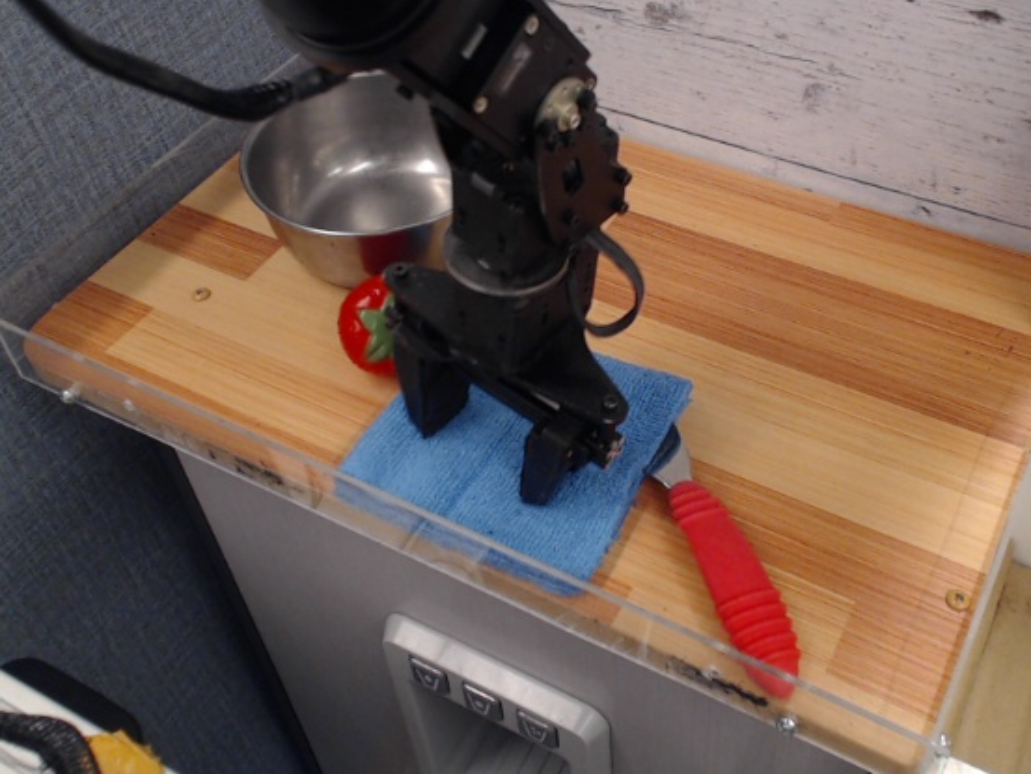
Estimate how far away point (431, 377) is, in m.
0.415
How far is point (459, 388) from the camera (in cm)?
44.1
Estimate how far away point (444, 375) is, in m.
0.424
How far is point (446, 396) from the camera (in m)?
0.434
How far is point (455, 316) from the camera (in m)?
0.375
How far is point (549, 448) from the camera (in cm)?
38.3
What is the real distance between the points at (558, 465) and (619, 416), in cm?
3.3
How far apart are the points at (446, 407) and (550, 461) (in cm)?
6.9
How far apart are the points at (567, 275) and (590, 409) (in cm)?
4.4
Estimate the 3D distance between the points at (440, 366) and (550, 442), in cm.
6.1
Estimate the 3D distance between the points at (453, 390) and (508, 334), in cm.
8.3
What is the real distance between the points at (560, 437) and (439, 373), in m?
0.067
